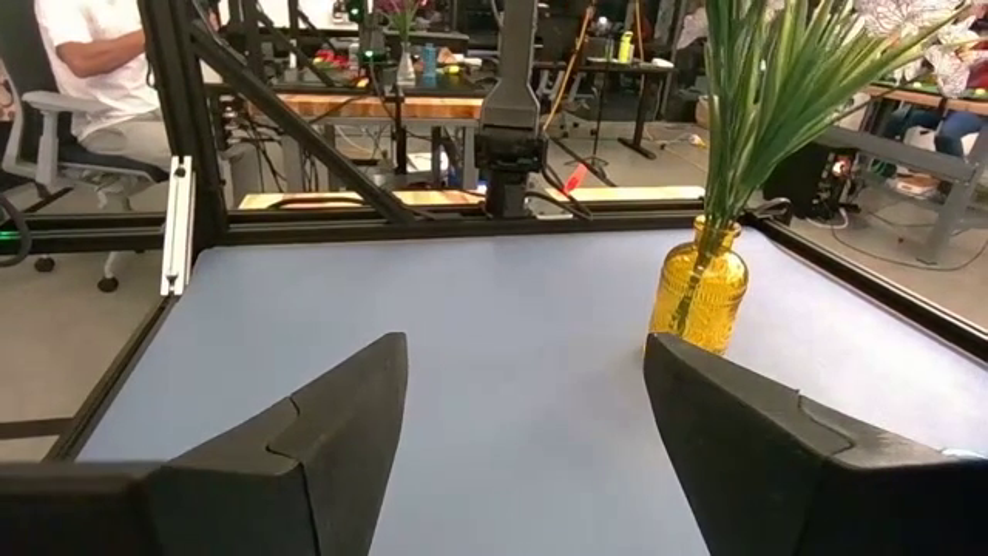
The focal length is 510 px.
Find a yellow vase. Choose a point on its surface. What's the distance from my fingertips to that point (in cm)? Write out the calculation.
Where the fingertips would meet: at (542, 362), depth ≈ 10.9 cm
Yellow vase: at (704, 271), depth ≈ 38.5 cm
Forward = object depth - fingertip depth = 38.5 - 10.9 = 27.6 cm
Right of the fingertips ≈ 15.1 cm
Down from the fingertips ≈ -2.3 cm
Distance = sqrt(forward^2 + right^2 + down^2) = sqrt(27.6^2 + 15.1^2 + (-2.3)^2) = 31.5 cm
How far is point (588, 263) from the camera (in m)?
0.61
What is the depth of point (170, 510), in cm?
3.9
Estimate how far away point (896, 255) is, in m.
2.85
